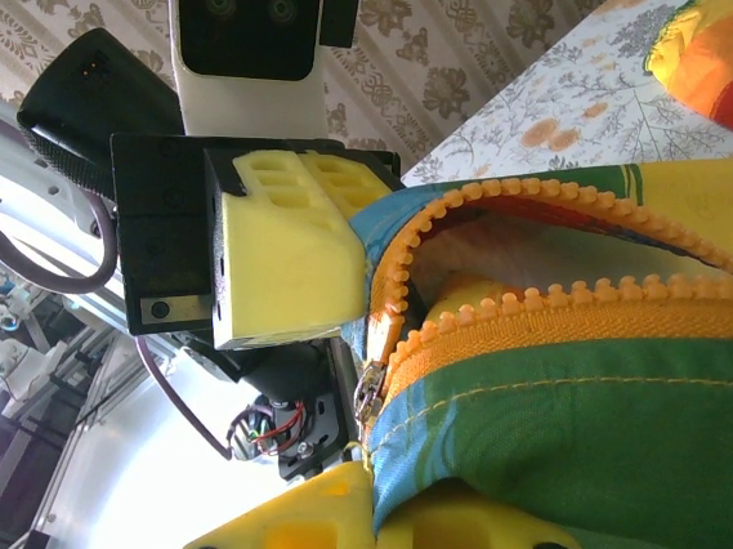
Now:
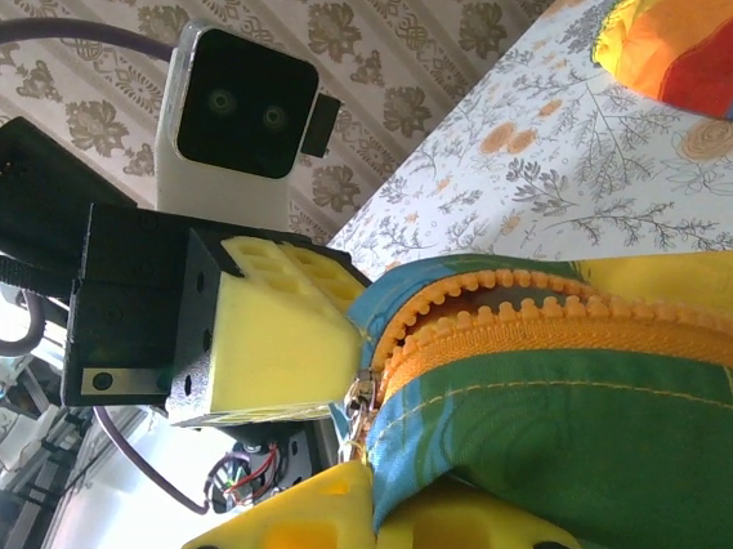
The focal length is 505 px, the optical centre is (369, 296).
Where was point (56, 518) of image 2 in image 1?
[66, 452]
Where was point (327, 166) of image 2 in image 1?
[363, 138]
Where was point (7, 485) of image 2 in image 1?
[14, 413]
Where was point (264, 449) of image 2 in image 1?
[291, 405]
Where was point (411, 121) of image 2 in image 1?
[449, 103]
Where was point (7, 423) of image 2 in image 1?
[17, 354]
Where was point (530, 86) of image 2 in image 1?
[576, 85]
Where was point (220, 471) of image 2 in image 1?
[243, 422]
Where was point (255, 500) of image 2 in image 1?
[281, 452]
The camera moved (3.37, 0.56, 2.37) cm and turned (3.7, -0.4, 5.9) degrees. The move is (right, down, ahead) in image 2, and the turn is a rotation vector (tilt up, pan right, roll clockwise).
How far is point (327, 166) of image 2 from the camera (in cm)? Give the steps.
In image 1: (363, 138)
Lens distortion: small
Corrected for the turn = (363, 138) rotated by (-3.7, 0.4, -5.9) degrees = (352, 174)
Shift in x = 352 - 327 = 25 px
Pixels from centre = 352 - 369 = -17 px
Depth = (focal length × move right - pixels from centre × move ahead) / shift = (505 × 3.37 - (-17) × 2.37) / 25 = (1701.85 - (-40.29)) / 25 = 1742.14 / 25 = 69.7 cm
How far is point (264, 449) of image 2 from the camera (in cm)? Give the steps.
In image 1: (291, 405)
Lens distortion: small
Corrected for the turn = (291, 405) rotated by (-3.7, 0.4, -5.9) degrees = (307, 447)
Shift in x = 307 - 264 = 43 px
Pixels from centre = 307 - 369 = -62 px
Depth = (focal length × move right - pixels from centre × move ahead) / shift = (505 × 3.37 - (-62) × 2.37) / 43 = (1701.85 - (-146.94)) / 43 = 1848.79 / 43 = 43.0 cm
